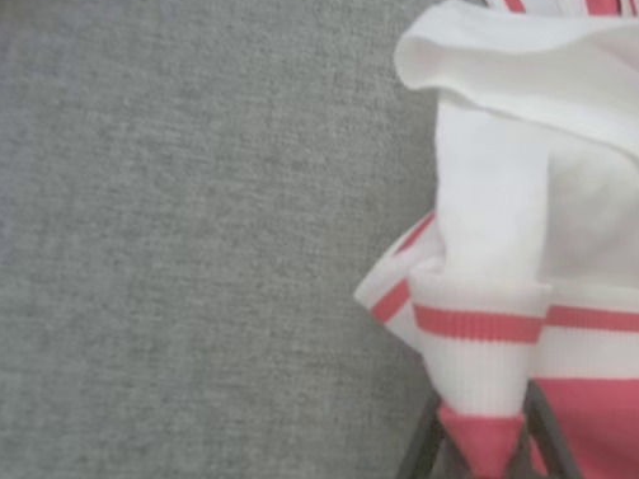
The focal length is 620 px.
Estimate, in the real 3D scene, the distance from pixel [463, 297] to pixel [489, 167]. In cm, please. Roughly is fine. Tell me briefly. Straight-line distance, pixel [463, 297] to pixel [489, 167]: 3 cm.
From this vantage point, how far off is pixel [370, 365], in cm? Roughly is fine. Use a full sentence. In camera coordinates, pixel [370, 365] has a depth of 12 cm.
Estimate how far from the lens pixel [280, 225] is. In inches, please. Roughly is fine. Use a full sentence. From where the picture was taken, pixel [280, 225] is about 5 in away.
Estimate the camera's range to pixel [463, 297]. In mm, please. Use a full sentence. In camera coordinates, pixel [463, 297] has a depth of 80 mm.
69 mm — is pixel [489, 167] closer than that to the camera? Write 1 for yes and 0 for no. 0
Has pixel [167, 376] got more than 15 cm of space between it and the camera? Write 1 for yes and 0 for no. 0
